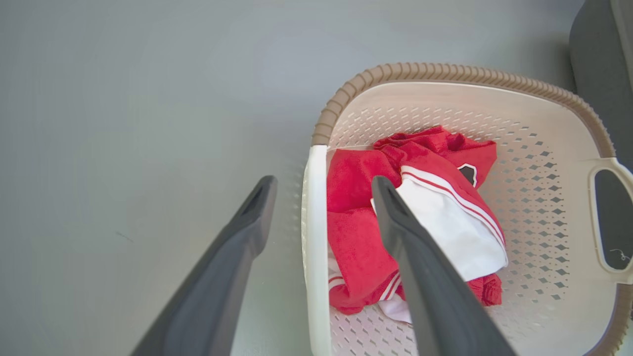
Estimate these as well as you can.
Would you say the surface at x=421, y=141 sits under 0.41 m away from the camera? (Y/N) Y.
Roughly how far is the surface at x=421, y=141 from the surface at x=419, y=189 in the actual scene? I get 0.048 m.
Guess how far the surface at x=448, y=150 is from the lens. It's roughly 0.225 m from the lens.
Depth reading at the surface at x=419, y=189? 0.198 m, roughly.
Estimate how far from the lens the surface at x=568, y=101 is. It's roughly 0.183 m from the lens.
How distant is the surface at x=360, y=212 from the surface at x=568, y=101? About 0.191 m.
Camera-to-surface at x=360, y=212 range? Roughly 0.209 m from the viewpoint.
